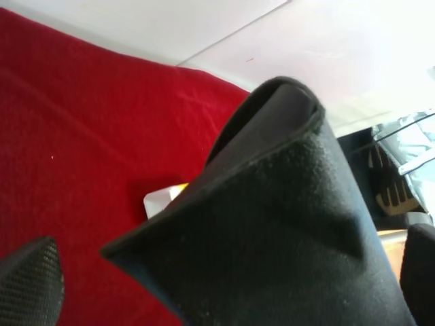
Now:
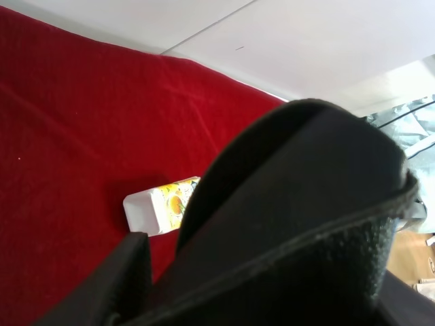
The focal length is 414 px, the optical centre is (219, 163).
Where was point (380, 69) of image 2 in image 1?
[384, 80]
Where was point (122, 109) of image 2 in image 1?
[142, 115]
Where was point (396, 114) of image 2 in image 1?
[401, 125]
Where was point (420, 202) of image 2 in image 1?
[426, 213]
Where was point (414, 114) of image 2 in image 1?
[419, 125]
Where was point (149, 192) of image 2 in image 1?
[167, 190]
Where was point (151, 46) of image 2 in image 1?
[167, 58]
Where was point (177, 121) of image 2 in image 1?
[192, 127]
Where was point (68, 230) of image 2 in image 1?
[96, 224]
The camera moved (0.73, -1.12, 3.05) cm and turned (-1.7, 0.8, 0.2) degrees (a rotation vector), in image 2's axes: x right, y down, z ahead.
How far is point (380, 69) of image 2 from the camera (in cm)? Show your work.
In image 1: (384, 80)
Lens distortion: small
With the camera's turn undone = (384, 80) rotated by (1.7, -0.8, -0.2) degrees = (378, 67)
Shift in x = 378 - 380 = -2 px, too small to triangulate
Estimated depth ≈ 81.9 cm
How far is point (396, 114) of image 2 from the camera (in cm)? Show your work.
In image 1: (401, 125)
Lens distortion: small
With the camera's turn undone = (401, 125) rotated by (1.7, -0.8, -0.2) degrees = (395, 112)
Shift in y = 112 - 114 = -2 px, too small to triangulate
Estimated depth ≈ 183.3 cm
